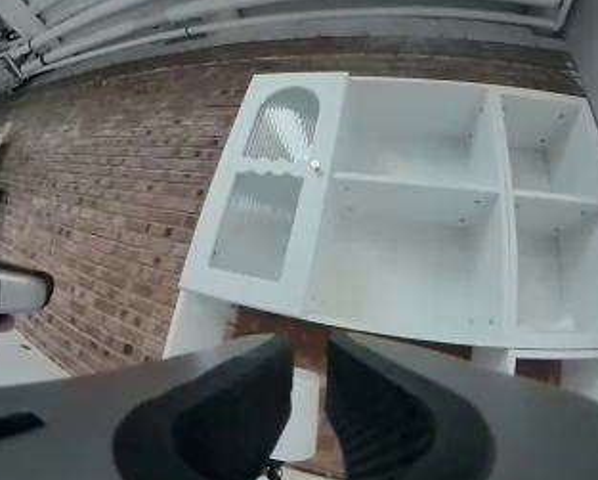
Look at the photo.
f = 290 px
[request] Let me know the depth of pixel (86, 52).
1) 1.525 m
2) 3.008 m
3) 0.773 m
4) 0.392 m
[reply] 1) 1.525 m
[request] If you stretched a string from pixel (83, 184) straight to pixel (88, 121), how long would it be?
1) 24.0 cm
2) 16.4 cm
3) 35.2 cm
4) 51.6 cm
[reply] 4) 51.6 cm
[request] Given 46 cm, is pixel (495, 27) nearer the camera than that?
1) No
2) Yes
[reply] 1) No
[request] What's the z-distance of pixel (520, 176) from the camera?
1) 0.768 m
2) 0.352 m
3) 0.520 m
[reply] 1) 0.768 m
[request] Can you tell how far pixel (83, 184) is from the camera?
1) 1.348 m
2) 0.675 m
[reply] 1) 1.348 m
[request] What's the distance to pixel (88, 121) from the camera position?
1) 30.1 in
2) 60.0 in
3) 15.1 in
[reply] 2) 60.0 in
